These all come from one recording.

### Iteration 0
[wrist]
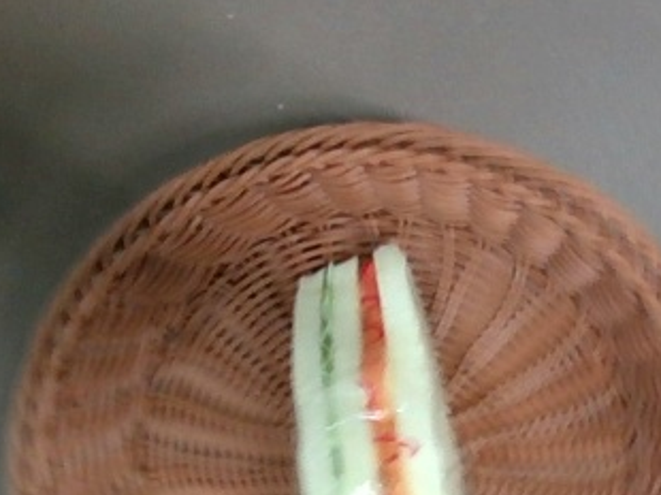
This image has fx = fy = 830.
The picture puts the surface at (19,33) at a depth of 0.36m.
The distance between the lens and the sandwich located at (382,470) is 0.28m.
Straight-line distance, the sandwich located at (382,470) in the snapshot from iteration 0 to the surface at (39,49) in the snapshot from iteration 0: 0.22m.

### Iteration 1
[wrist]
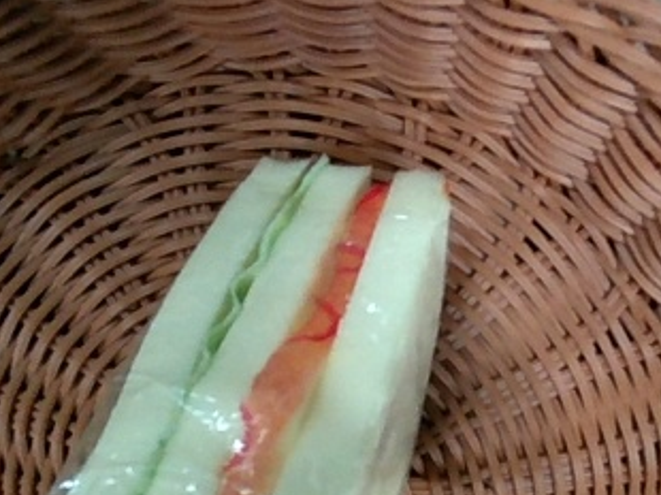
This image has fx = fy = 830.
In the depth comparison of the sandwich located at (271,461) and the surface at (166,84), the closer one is the sandwich located at (271,461).
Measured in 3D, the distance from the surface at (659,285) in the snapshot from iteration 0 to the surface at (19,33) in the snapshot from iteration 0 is 0.27m.
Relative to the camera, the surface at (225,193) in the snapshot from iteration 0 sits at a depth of 0.31m.

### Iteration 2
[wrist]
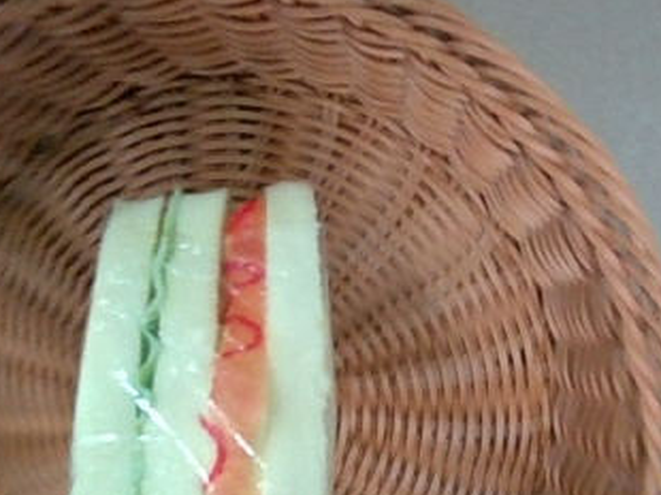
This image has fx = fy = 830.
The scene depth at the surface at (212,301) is 0.17m.
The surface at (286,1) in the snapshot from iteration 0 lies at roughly 0.35m from the camera.
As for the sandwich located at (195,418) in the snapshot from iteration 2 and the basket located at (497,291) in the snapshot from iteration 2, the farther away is the basket.

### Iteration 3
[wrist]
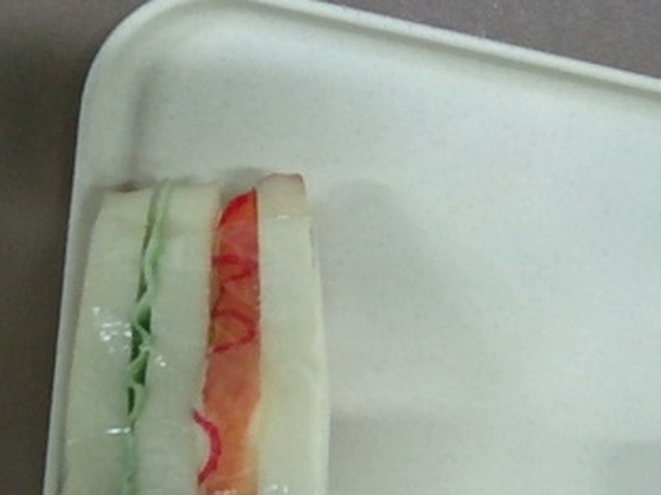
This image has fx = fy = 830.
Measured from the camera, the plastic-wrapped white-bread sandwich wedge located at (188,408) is 0.16m away.
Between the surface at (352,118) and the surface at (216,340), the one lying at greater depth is the surface at (352,118).
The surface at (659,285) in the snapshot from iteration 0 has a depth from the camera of 0.29m.
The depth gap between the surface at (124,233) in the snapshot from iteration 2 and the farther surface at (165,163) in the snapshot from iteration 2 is 0.10m.
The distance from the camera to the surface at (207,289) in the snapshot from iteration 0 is 0.34m.
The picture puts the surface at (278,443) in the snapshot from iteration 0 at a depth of 0.35m.
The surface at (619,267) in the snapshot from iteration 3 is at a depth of 0.23m.
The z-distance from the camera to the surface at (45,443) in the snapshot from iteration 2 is 0.30m.
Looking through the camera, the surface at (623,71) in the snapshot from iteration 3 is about 0.22m away.
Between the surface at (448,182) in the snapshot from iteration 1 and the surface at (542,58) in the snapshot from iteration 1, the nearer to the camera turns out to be the surface at (542,58) in the snapshot from iteration 1.
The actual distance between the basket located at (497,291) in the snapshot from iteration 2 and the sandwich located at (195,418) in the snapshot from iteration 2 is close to 0.14m.
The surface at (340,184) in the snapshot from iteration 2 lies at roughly 0.27m from the camera.
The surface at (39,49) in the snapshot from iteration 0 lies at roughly 0.36m from the camera.
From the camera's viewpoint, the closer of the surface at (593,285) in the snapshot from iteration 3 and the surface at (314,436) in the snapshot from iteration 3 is the surface at (314,436) in the snapshot from iteration 3.
